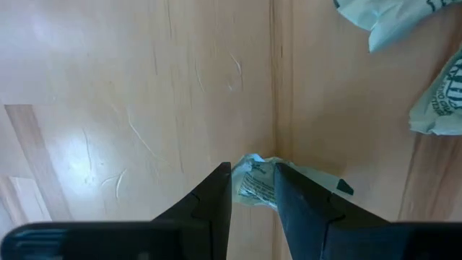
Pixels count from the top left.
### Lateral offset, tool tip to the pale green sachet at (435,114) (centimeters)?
Maybe 6.1 centimeters to the right.

